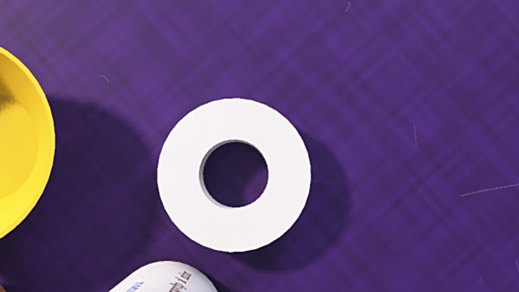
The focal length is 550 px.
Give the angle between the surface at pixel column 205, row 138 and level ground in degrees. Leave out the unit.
0
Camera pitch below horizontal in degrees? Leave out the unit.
87
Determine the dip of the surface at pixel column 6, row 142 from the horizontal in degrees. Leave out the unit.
0
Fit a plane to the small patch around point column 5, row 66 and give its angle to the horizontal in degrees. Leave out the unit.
63
